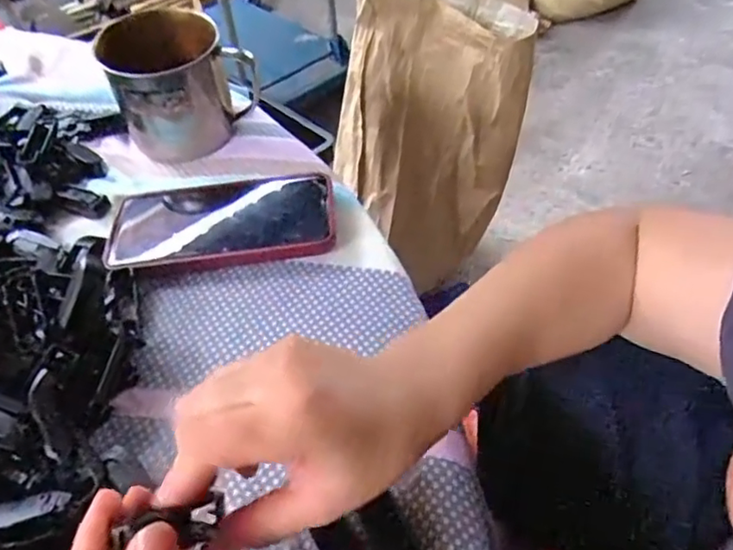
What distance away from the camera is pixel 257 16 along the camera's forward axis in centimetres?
215.5

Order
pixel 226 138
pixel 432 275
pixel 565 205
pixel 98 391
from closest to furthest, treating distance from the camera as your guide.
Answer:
pixel 98 391
pixel 226 138
pixel 432 275
pixel 565 205

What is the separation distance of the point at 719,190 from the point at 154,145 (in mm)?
1641

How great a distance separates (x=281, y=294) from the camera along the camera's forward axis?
1.311 ft

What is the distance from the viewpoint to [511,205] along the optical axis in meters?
1.566

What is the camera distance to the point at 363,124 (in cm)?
112.1

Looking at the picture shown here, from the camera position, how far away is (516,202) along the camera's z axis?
1.568 meters

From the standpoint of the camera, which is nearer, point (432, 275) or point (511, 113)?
point (511, 113)

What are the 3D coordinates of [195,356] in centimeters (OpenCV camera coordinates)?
(-10.6, 5.0, 37.5)

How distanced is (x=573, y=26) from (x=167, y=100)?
6.943ft

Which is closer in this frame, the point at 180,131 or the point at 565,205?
the point at 180,131

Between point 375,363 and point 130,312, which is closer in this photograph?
point 375,363

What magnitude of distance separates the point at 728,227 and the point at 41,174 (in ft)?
1.583

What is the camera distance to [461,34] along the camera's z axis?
932mm

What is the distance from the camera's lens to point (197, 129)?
0.487m

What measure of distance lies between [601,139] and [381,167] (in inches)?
37.07

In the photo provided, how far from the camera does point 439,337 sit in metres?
0.316

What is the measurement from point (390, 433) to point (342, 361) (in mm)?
37

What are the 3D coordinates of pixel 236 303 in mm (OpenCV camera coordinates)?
(-85, 18, 398)

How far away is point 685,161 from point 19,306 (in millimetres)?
1825

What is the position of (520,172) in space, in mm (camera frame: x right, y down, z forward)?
(436, -292, 1655)

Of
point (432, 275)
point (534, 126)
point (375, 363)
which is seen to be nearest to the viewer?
point (375, 363)

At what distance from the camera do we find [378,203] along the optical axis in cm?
115.5
